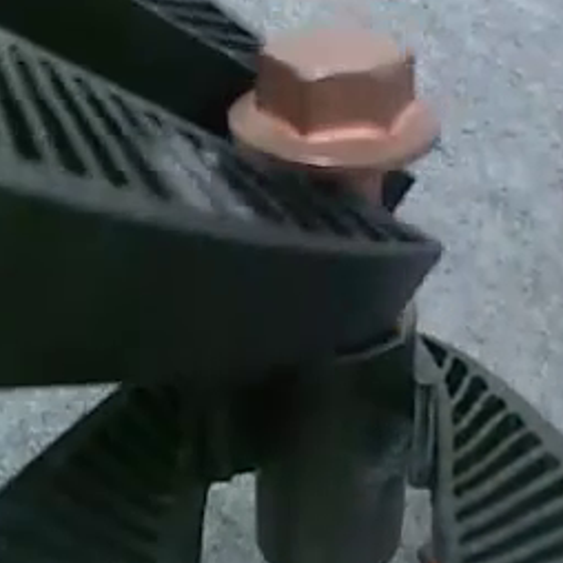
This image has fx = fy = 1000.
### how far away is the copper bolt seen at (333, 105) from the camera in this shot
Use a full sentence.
From the lens, the copper bolt seen at (333, 105) is about 10.0 centimetres away.

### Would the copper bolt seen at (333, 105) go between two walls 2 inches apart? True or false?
true

